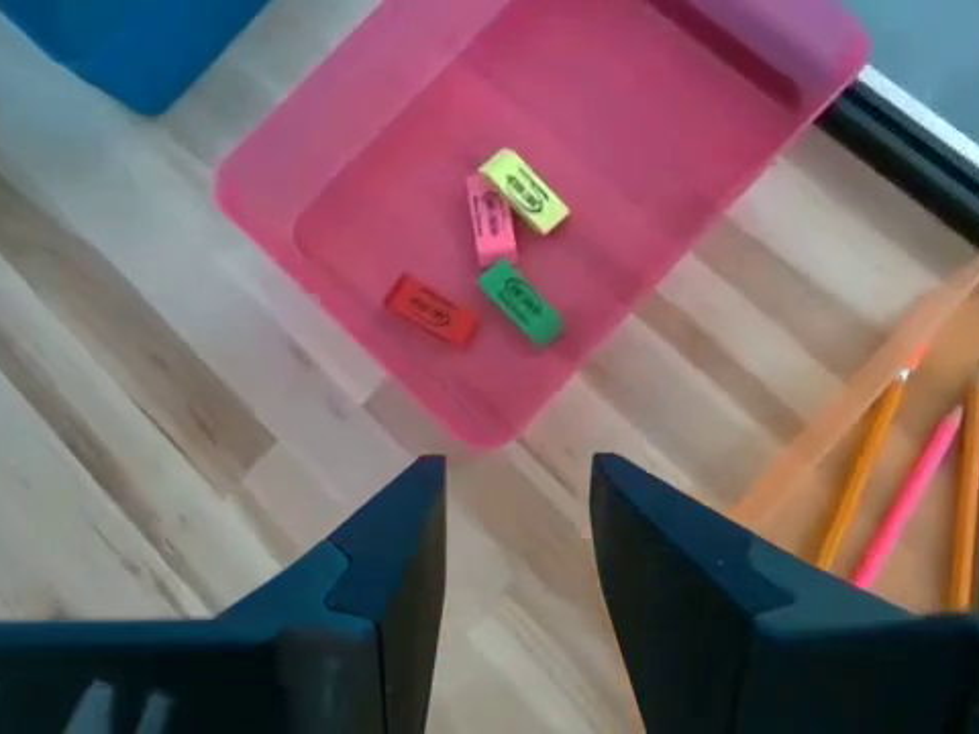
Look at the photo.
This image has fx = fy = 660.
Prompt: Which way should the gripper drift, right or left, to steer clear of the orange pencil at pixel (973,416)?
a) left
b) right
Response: a

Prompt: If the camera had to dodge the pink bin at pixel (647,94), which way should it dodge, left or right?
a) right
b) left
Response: b

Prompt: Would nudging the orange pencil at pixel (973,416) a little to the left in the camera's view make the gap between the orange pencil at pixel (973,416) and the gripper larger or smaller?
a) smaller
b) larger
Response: a

